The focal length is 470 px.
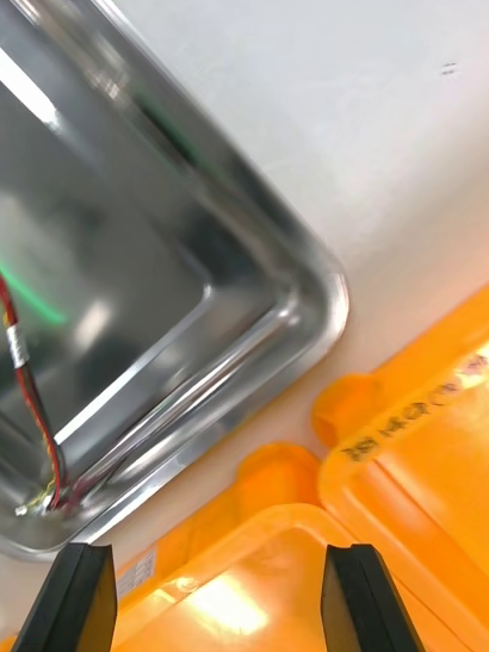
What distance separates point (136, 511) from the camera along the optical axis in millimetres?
298

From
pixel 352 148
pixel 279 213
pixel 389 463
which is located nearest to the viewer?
pixel 279 213

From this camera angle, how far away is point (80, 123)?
22.2 cm

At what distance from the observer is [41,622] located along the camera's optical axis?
0.260 ft

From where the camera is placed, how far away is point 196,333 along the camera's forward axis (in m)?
0.259

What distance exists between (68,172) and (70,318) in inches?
3.04

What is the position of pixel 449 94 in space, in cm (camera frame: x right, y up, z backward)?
(9.5, 10.8, -22.3)

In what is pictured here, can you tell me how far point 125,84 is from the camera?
0.210 m

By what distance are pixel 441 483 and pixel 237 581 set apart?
14.9cm

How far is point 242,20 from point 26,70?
0.337 ft

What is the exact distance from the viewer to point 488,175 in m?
0.236

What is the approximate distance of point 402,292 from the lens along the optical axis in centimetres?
25.4

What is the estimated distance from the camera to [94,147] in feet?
0.741

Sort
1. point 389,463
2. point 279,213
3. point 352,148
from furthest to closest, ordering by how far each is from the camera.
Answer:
point 389,463
point 352,148
point 279,213

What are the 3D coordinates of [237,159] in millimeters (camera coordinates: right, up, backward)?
(-3, 71, -201)

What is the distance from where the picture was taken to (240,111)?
224 millimetres

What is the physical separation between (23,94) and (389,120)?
0.572ft

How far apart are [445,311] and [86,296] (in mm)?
193

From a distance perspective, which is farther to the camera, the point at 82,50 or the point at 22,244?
the point at 22,244

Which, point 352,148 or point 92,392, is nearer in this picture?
point 352,148

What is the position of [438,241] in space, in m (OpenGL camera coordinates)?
(0.099, 0.043, -0.246)

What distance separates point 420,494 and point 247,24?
27.7cm
